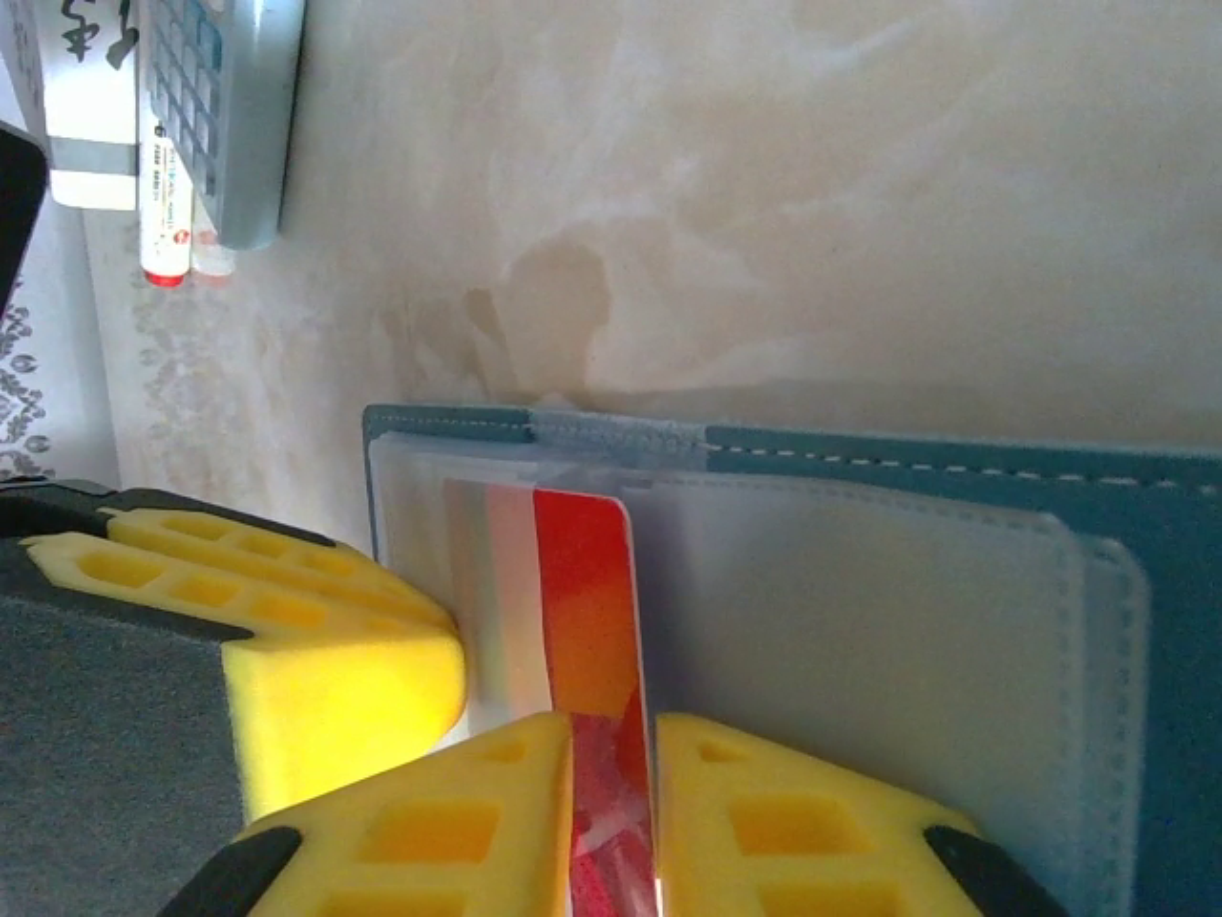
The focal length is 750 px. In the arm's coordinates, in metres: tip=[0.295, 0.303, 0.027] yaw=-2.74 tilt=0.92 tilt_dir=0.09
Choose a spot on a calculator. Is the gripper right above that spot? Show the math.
Calculator: pixel (222, 56)
Spot straight below the gripper: (630, 744)
Gap right in the picture ≈ -0.134 m
Gap up in the picture ≈ 0.111 m
Picture right, in the arm's axes = (cos(yaw), sin(yaw)) = (cos(-2.74), sin(-2.74)) = (-0.920, -0.391)
Picture up, in the arm's axes = (-sin(yaw), cos(yaw)) = (0.391, -0.920)
Move = gap right × picture right + gap up × picture up = -0.134 × (-0.920, -0.391) + 0.111 × (0.391, -0.920) = (0.167, -0.050) m
Target = tip + move = (0.295, 0.303) + (0.167, -0.050) = (0.462, 0.253) m
Length of the move = √(0.167² + (-0.050)²) = 0.174 m
Lined up (within 0.02 m)? 0.174 ≥ 0.02, so no
